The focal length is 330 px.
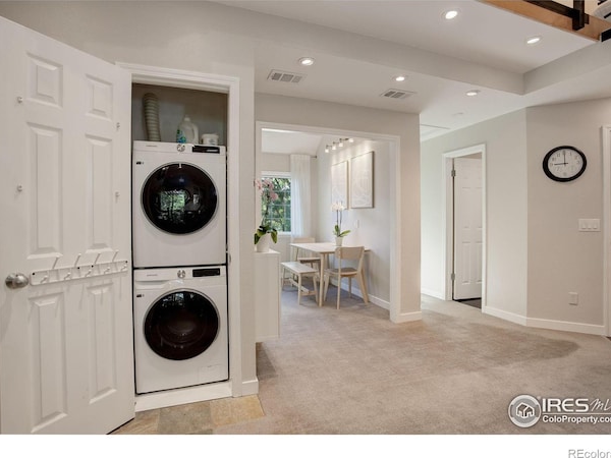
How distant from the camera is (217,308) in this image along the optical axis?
228 centimetres

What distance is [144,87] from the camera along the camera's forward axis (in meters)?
2.48

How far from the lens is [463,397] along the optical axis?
219 cm

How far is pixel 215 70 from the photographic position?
2176 mm

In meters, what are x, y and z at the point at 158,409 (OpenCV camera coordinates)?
(-0.91, 1.12, 2.07)

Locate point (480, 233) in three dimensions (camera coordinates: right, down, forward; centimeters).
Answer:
(263, 7, 498)

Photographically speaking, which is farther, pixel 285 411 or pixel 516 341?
pixel 516 341

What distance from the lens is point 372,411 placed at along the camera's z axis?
204cm

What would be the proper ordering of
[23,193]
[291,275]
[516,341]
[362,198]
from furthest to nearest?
[291,275] > [362,198] > [516,341] > [23,193]

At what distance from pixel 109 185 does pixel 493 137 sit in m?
4.19

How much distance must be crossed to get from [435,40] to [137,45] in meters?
2.23

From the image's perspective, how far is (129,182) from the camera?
1991 mm

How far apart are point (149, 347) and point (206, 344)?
1.16 feet

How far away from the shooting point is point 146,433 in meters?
1.85

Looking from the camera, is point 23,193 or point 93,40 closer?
point 23,193

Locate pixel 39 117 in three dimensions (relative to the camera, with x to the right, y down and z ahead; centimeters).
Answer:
(-125, -52, 157)

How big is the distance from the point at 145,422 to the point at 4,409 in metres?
0.71

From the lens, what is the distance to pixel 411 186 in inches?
154

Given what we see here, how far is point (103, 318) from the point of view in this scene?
185 cm

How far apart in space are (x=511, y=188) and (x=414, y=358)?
2409mm

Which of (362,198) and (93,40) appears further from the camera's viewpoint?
(362,198)

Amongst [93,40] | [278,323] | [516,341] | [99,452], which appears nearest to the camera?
[99,452]

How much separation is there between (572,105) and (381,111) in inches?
78.8
